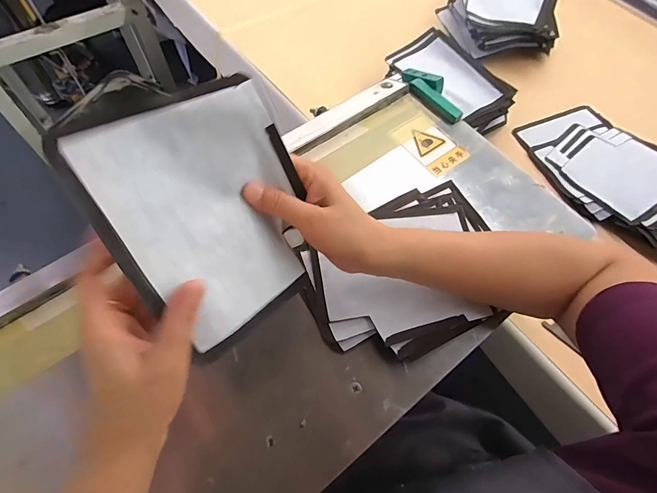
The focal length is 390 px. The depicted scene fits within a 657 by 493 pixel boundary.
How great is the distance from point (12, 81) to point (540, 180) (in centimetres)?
165.3

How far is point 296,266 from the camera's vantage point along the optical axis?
319 millimetres

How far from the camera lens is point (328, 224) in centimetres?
29.1

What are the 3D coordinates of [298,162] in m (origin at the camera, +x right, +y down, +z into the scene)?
(-0.023, -0.064, 0.300)

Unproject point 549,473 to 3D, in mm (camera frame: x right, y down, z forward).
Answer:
(146, 150, 252)

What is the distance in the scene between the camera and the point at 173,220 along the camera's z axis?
0.26 metres

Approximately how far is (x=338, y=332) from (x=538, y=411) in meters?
0.35

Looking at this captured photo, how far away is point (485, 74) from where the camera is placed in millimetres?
639

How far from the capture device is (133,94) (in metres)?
1.02

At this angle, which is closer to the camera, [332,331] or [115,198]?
[115,198]

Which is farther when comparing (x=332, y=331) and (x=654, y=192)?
(x=654, y=192)

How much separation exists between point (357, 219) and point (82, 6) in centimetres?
201.2

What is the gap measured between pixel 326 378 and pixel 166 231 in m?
0.19

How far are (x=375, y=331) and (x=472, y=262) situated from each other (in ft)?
0.35

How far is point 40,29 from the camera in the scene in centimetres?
94.8

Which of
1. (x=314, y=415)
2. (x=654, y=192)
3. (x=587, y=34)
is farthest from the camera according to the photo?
(x=587, y=34)

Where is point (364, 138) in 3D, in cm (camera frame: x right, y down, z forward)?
(4.5, -13.3, 47.8)

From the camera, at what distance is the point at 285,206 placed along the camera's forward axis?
287 millimetres

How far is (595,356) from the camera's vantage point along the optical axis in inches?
11.72

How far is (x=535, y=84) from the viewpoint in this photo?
2.471ft

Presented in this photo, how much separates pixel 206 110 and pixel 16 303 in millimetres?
277

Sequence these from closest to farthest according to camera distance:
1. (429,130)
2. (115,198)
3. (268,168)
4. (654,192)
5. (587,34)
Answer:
(115,198), (268,168), (429,130), (654,192), (587,34)
